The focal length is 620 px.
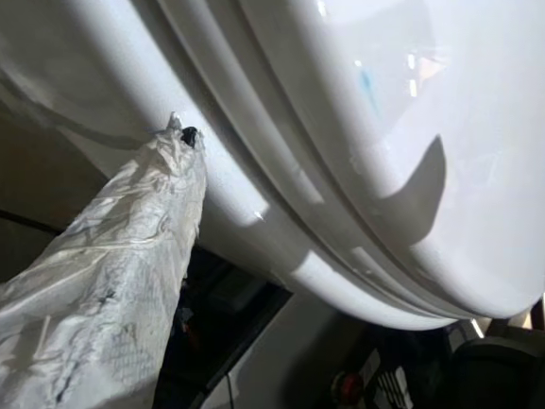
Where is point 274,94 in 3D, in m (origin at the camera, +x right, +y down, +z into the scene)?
(0.001, -0.025, 0.139)

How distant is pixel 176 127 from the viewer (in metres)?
0.137

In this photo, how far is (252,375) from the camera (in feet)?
1.328

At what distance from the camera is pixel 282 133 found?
14.7 centimetres

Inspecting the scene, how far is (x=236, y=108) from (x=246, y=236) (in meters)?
0.044

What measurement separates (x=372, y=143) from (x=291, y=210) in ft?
0.109

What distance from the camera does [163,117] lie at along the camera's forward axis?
5.48 inches

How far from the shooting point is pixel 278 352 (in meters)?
0.424

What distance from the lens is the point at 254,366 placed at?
0.404 metres

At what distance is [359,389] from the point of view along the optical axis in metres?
0.537

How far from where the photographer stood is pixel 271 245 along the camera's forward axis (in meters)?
0.175

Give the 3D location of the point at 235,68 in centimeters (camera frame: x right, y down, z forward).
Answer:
(-0.7, -2.9, 13.4)

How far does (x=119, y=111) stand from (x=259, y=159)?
33mm

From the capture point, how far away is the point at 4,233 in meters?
0.556

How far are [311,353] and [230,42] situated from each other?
366 mm

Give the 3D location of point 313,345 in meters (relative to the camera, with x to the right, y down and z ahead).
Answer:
(0.032, 0.105, 0.463)

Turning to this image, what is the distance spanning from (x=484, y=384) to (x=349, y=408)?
0.411ft

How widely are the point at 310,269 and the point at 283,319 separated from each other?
0.801 feet
